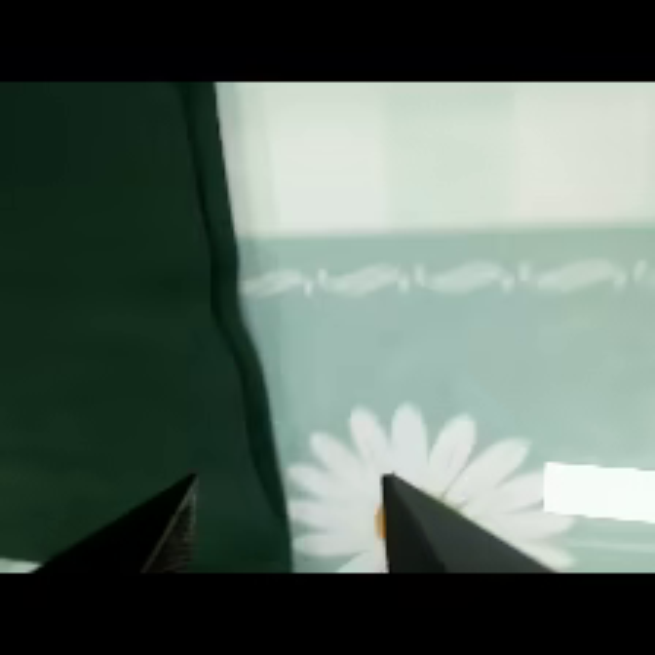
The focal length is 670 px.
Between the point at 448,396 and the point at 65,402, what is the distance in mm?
177

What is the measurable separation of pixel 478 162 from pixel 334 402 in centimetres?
10.9

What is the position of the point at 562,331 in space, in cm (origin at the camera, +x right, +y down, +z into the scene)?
(10.0, -1.2, 24.1)

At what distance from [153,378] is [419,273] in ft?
0.413

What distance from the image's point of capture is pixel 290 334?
270 mm

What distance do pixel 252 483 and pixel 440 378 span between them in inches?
3.92

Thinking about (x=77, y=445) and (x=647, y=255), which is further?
(x=77, y=445)

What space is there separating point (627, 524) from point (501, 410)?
7.0 cm

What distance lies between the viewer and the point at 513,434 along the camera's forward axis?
0.264 metres

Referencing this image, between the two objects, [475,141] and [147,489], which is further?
[147,489]

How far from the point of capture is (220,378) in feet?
0.941

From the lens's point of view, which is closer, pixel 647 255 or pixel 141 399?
pixel 647 255

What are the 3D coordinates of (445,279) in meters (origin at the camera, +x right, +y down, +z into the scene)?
(0.059, -0.031, 0.244)

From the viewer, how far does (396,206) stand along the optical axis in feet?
0.778

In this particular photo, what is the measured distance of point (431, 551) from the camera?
0.497ft

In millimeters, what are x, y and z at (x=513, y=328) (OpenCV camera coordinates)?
(84, -13, 245)

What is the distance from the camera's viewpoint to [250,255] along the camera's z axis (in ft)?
0.852

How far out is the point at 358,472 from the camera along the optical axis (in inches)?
11.48

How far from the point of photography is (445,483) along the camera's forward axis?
28.1 cm

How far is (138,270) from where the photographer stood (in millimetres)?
274

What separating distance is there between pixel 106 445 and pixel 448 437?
0.528ft
